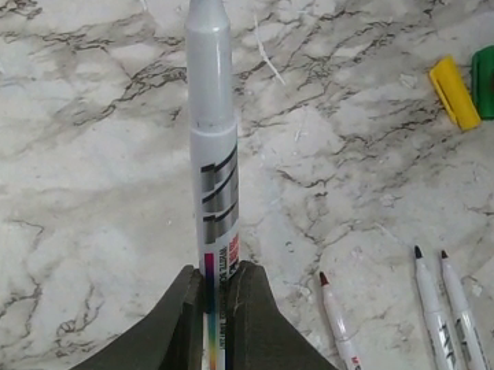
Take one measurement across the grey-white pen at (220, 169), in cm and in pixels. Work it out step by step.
Actual size ≈ 1.0 cm
Edges: (192, 170), (238, 169)
Apparent size = √((238 - 192)² + (170 - 169)²) = 46 px
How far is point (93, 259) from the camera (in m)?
0.251
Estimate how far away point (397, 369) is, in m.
0.285
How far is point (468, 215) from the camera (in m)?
0.301
